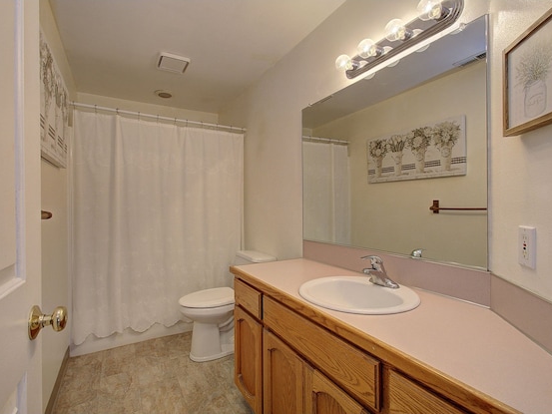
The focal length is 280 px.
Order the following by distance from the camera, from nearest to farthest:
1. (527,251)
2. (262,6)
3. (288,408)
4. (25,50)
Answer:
1. (25,50)
2. (527,251)
3. (288,408)
4. (262,6)

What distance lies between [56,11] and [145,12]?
530mm

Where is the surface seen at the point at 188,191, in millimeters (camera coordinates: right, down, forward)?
(-839, -151, 2593)

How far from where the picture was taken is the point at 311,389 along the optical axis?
1017 millimetres

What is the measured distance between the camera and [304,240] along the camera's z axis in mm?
1973

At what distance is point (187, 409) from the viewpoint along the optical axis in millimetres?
1598

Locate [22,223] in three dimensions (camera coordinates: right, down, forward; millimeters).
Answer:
(-487, 33, 512)

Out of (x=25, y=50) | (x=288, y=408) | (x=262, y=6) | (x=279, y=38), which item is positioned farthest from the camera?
(x=279, y=38)

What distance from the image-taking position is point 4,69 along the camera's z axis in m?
0.45

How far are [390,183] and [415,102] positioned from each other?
395mm

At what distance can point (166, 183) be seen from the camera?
250 centimetres

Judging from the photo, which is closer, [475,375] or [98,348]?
[475,375]

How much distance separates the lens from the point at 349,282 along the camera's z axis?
1.35 m

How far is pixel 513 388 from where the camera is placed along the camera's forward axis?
0.57 m

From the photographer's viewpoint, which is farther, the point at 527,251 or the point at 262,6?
the point at 262,6

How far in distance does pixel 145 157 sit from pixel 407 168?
6.91 feet

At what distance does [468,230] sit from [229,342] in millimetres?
1919

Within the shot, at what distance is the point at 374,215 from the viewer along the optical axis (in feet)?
4.97

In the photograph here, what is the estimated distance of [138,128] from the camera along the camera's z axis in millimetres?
2378

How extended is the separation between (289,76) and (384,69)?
90cm

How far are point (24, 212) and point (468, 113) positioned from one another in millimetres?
1411

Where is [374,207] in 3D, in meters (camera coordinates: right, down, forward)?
(0.54, 0.00, 1.52)

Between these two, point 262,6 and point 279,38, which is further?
point 279,38
